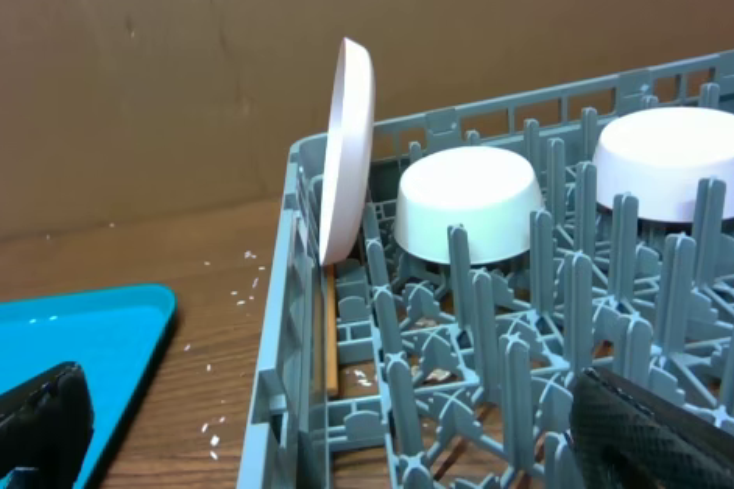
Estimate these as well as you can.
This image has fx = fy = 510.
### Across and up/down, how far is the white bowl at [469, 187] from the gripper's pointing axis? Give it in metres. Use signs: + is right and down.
[+0.097, +0.064]

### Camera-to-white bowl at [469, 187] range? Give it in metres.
0.355

